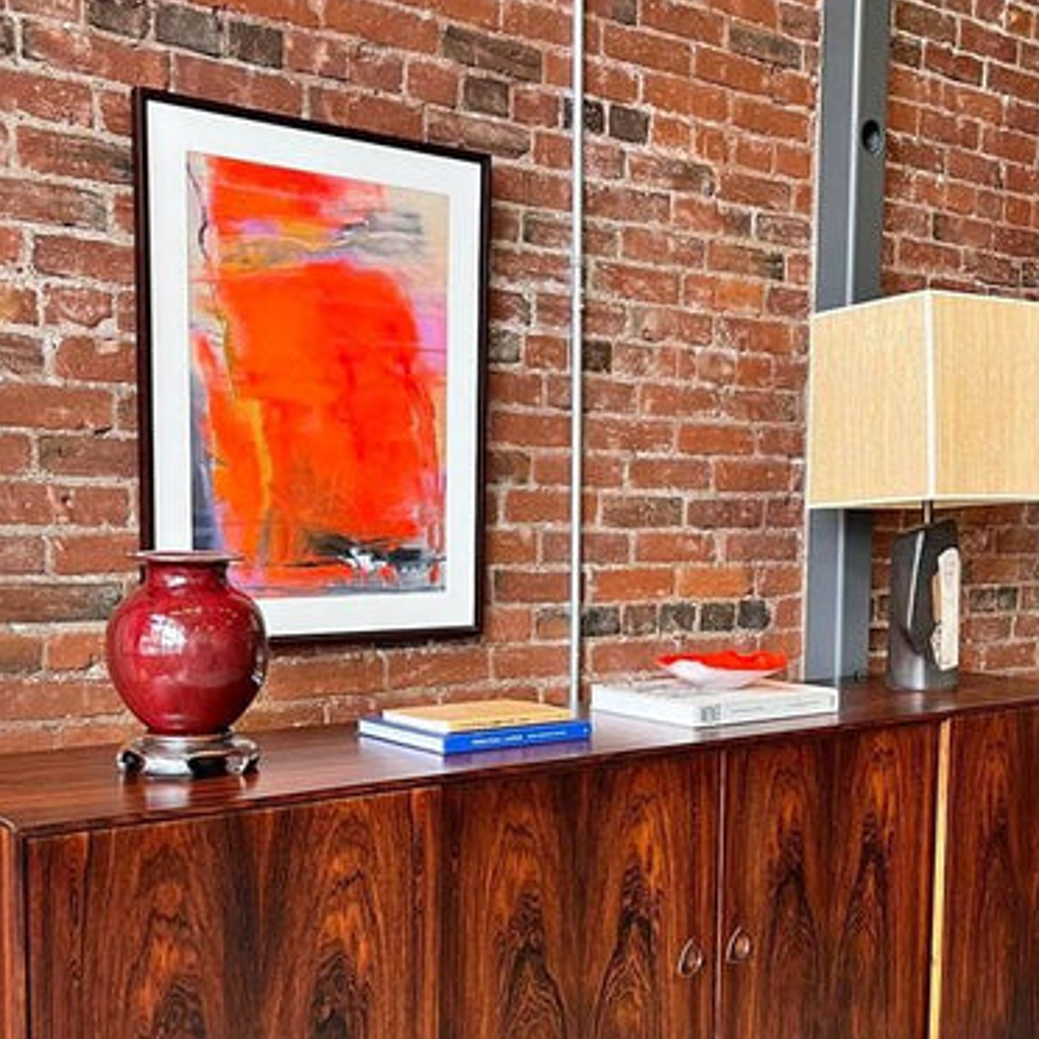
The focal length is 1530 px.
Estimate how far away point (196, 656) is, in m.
2.02
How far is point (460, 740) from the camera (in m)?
2.33
